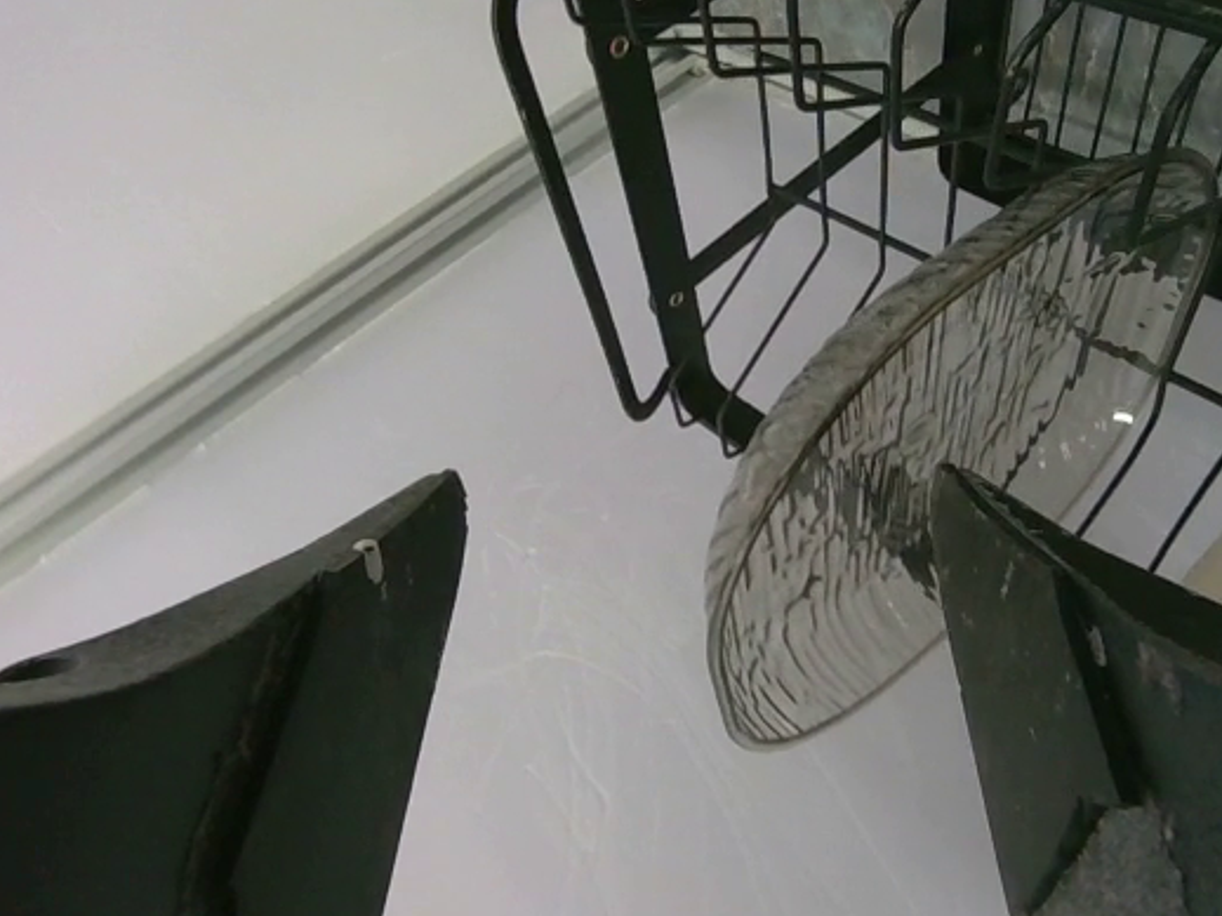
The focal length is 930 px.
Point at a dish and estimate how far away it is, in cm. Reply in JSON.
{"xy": [978, 392], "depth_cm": 21.3}
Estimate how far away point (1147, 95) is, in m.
0.386
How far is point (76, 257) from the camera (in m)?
0.442
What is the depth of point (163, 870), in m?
0.067
